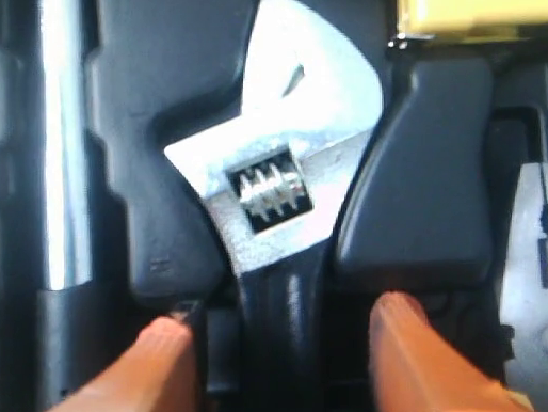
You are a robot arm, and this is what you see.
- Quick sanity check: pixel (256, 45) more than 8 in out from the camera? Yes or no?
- no
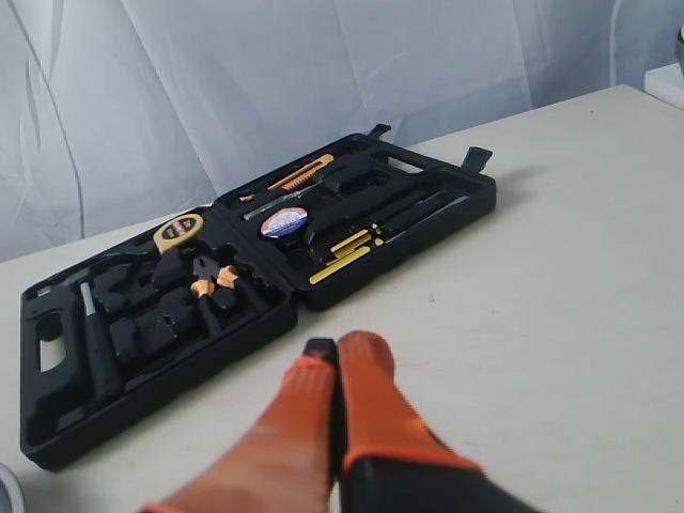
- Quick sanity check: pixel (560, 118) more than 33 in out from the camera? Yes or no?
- no
